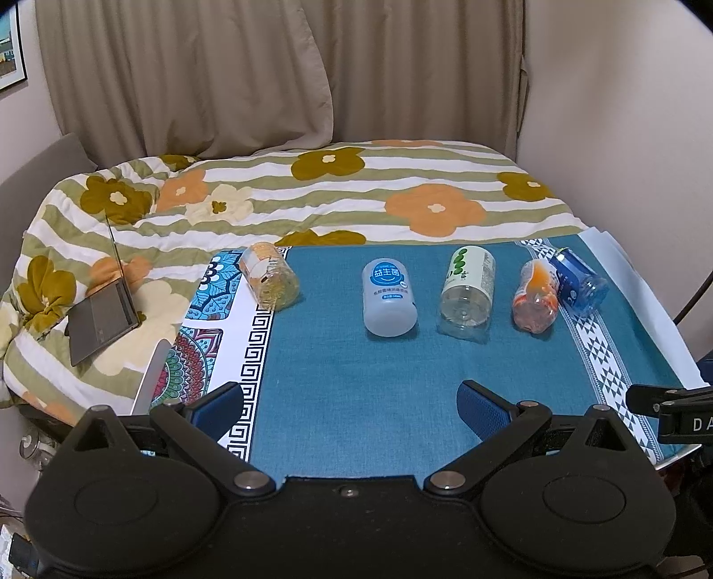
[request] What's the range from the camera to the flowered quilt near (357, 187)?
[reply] 99.5 cm.
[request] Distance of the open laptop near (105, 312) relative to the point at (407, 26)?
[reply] 151.1 cm.
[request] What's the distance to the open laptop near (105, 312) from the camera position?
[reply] 69.5 cm.
